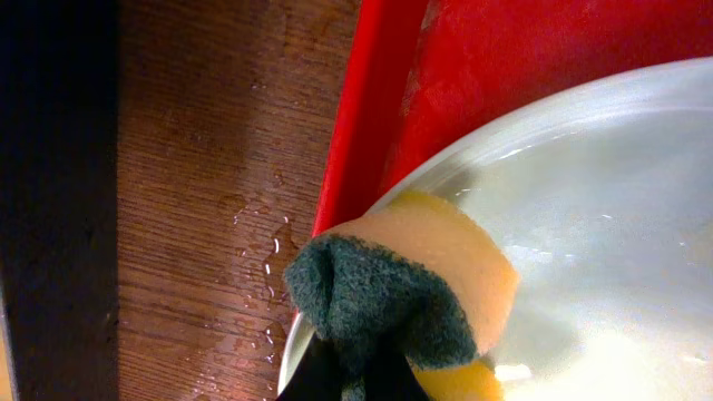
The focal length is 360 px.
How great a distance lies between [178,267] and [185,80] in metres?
0.061

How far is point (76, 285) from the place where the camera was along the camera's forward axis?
4.04 inches

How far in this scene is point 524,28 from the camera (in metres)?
0.087

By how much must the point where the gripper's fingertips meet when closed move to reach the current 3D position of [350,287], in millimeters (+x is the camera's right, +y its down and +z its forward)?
(-1, -17, -25)

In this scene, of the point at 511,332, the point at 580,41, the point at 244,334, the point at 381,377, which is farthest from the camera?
the point at 244,334

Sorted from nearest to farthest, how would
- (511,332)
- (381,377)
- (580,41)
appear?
(381,377), (580,41), (511,332)

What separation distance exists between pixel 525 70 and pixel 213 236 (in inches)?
4.03

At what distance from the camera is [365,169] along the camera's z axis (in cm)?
9.2

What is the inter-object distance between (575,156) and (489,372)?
6.9 centimetres

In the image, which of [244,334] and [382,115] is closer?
[382,115]

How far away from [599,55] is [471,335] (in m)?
0.073

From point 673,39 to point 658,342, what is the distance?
83 millimetres

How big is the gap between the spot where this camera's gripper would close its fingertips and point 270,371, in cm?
5.7

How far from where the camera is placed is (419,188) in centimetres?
9.6

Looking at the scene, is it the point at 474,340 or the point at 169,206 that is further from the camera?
the point at 169,206

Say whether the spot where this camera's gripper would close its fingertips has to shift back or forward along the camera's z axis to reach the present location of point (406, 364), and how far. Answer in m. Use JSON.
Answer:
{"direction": "back", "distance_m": 0.030}

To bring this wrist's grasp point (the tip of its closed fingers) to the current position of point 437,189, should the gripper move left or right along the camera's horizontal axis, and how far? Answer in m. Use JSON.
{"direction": "right", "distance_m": 0.022}

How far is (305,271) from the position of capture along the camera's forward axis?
7.2 cm

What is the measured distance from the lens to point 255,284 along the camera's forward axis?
12.1 centimetres

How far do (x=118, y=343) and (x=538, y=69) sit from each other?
0.167 m

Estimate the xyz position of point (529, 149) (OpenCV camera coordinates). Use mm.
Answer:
(43, -13, 91)

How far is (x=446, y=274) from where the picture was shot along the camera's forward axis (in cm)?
7.2

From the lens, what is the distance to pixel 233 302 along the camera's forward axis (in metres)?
0.124

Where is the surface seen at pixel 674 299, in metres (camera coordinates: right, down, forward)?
(0.087, 0.027, 0.099)

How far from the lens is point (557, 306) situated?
0.340 feet

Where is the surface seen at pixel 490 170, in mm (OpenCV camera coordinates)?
(35, -8, 94)
